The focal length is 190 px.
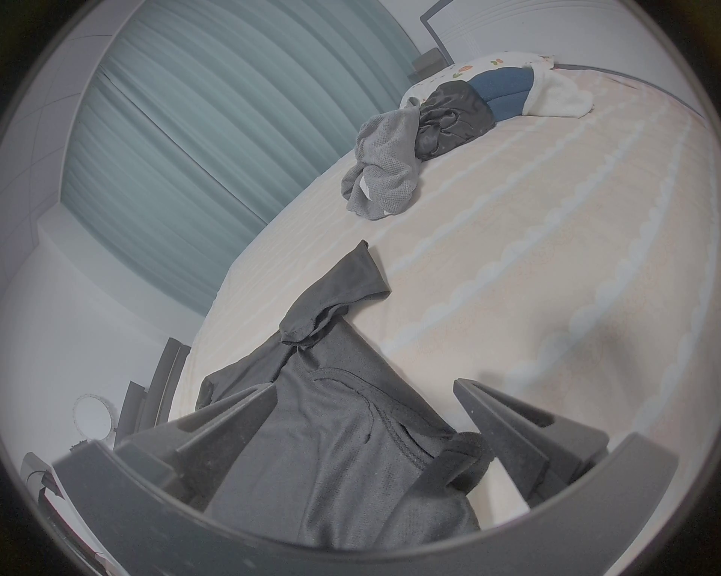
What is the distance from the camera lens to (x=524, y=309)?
0.109 m

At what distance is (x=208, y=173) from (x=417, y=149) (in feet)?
5.254

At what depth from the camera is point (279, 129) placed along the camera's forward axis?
1.027m

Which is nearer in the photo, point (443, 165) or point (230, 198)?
point (443, 165)

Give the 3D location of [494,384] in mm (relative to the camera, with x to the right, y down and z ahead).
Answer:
(84, 60, 99)

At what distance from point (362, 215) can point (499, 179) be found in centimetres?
20.4

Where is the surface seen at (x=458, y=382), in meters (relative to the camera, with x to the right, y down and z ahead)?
(0.052, 0.049, 0.089)

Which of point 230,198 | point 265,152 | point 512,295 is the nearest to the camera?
point 512,295

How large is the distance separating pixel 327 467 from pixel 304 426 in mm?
51

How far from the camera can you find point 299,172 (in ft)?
4.126

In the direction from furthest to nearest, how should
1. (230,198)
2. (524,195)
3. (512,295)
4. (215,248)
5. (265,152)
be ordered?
1. (215,248)
2. (230,198)
3. (265,152)
4. (524,195)
5. (512,295)

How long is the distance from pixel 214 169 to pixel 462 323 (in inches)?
69.31

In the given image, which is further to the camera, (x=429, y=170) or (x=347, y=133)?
(x=347, y=133)

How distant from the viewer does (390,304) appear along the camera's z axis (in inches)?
7.39

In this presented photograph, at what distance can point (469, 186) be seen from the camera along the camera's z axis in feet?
0.687

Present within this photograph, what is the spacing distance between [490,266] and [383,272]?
0.112m

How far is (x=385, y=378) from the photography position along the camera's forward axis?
14.0 cm

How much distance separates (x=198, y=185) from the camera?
113.3cm

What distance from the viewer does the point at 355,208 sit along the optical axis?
0.314m

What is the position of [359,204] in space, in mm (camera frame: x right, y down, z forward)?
(1, -141, 311)

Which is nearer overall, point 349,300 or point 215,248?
point 349,300

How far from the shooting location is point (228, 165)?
1.108 metres

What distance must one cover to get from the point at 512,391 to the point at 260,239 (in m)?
1.162
